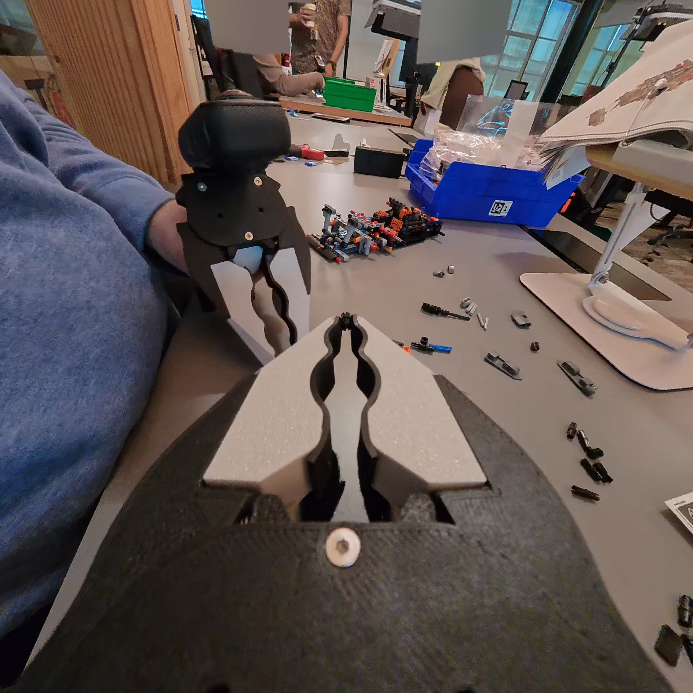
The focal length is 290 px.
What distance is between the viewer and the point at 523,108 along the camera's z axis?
0.485 meters

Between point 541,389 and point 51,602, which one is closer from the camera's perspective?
point 51,602

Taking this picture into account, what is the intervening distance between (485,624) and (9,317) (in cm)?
21.3

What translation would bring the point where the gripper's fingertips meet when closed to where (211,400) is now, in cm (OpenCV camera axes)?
(-10.7, 5.7, 7.6)

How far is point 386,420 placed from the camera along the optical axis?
0.257 ft

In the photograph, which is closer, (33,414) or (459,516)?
(459,516)

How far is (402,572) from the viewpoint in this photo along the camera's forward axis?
47 mm

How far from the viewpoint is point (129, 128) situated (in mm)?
565

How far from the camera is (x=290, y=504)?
7.3 cm

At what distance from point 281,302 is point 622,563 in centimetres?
29.5

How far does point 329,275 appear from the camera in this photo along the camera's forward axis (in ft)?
1.266

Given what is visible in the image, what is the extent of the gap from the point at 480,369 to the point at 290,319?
0.633ft

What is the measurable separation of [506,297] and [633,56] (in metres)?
6.376

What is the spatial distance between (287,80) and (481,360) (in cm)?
214.0

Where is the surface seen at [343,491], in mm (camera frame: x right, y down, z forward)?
(-2, 96, 191)

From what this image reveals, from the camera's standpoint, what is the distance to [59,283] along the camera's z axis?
166mm

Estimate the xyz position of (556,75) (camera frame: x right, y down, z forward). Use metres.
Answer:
(0.619, -0.798, 0.857)

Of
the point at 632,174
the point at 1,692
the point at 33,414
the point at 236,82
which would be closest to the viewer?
the point at 33,414

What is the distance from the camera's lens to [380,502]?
0.189m

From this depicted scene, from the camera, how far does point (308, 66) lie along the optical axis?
2.279 m

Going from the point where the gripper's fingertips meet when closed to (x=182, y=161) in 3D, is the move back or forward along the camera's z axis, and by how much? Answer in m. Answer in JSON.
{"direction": "forward", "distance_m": 0.473}

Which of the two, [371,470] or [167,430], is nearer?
[371,470]

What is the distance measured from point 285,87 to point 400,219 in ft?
5.957

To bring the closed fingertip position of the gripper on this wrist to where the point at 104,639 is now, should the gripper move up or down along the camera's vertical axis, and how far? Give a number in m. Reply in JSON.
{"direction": "down", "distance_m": 0.055}

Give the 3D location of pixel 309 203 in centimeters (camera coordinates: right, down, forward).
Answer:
(-7.3, -28.0, 57.1)

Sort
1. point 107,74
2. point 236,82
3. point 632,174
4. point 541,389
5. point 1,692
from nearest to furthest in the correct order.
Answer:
point 1,692 < point 541,389 < point 632,174 < point 107,74 < point 236,82

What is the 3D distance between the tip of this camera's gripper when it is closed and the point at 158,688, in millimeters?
132
